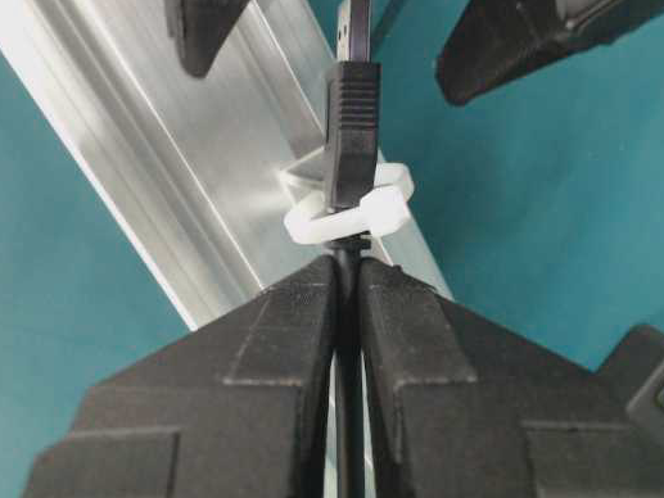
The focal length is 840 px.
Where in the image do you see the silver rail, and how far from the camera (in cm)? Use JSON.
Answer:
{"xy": [123, 102], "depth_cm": 17.1}

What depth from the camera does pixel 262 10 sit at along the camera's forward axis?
0.576 feet

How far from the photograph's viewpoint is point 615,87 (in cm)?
24.6

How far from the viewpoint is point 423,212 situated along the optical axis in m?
0.238

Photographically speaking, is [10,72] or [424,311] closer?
[424,311]

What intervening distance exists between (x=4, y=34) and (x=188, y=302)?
0.067 metres

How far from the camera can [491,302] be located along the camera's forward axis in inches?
10.01

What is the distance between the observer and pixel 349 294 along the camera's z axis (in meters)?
0.155

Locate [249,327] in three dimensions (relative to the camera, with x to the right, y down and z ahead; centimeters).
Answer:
(-1.1, 1.0, 10.7)

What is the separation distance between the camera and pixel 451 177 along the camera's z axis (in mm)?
237

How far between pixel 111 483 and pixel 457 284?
0.188m

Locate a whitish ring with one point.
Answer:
[356, 213]

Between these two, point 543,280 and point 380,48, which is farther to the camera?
point 543,280

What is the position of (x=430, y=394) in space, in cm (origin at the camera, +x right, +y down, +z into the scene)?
(1.0, 1.4, 8.2)

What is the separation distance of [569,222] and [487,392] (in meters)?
0.183

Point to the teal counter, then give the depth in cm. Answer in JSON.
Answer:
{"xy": [572, 217], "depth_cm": 25.5}

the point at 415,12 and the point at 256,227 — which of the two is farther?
the point at 415,12

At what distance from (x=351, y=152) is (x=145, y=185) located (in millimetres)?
53

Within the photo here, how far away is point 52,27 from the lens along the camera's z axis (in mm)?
163

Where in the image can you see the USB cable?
(352, 127)

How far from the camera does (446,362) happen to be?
91mm
